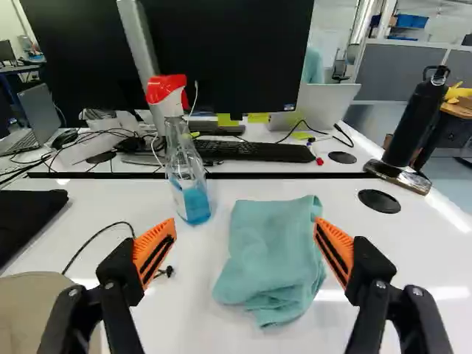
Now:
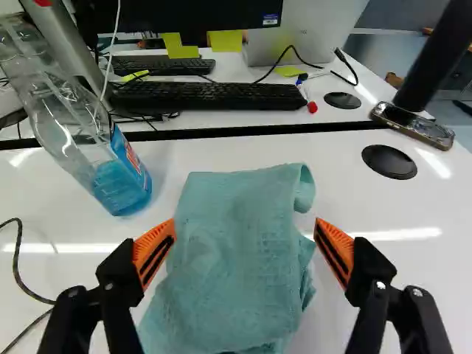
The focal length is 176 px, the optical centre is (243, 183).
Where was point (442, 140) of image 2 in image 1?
[421, 187]
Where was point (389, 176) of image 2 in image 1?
[379, 211]
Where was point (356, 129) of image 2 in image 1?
[353, 177]
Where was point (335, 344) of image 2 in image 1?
[342, 309]
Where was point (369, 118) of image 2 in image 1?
[362, 170]
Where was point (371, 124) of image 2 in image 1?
[364, 174]
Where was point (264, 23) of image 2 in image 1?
[285, 109]
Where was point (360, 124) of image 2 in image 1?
[356, 174]
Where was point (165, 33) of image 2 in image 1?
[221, 113]
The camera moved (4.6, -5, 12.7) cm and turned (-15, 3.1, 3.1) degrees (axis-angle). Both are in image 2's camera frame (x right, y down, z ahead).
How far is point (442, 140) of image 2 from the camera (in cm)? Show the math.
Same point in image 1: (421, 187)
Lens distortion: too large to triangulate
Depth ≈ 33.9 cm
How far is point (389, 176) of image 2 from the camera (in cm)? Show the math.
Same point in image 1: (379, 211)
Lens distortion: small
With the camera's turn undone = (379, 211) rotated by (15, -3.1, -3.1) degrees = (364, 158)
Shift in x = 364 - 389 = -25 px
Pixels from centre = 364 - 243 = 121 px
Depth = (focal length × move right - pixels from centre × move ahead) / shift = (176 × 4.6 - 121 × 12.7) / (-25) = (809.6 - 1536.7) / (-25) = -727.1 / (-25) = 29.1 cm
